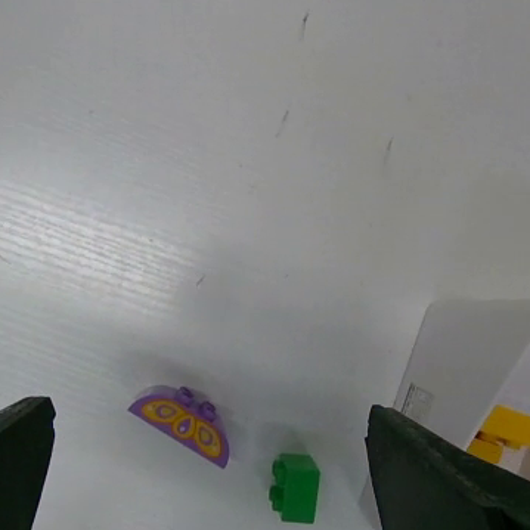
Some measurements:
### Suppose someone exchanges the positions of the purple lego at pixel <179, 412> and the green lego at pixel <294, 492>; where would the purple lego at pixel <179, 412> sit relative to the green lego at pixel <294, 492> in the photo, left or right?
right

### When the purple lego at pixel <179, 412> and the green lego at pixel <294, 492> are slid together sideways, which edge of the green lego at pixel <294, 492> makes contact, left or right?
left

